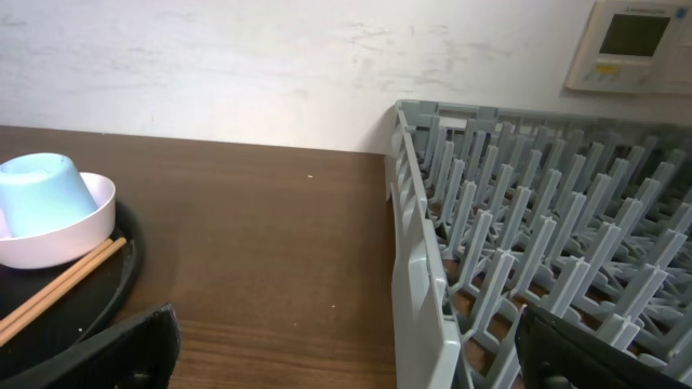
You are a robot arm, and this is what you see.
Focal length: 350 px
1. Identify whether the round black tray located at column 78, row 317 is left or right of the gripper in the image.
left
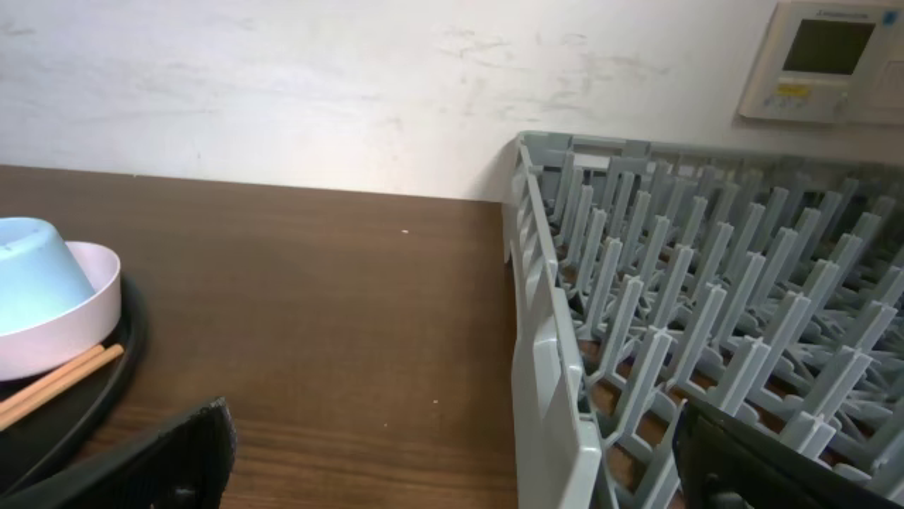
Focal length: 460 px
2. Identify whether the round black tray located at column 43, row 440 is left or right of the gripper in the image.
left
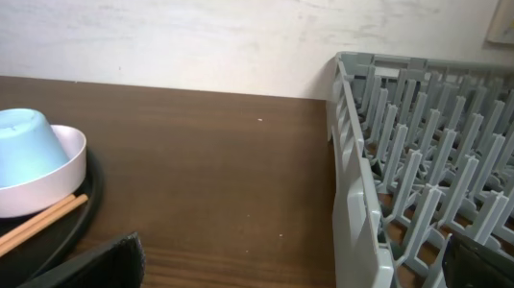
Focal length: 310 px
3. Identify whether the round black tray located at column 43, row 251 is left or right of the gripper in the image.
left
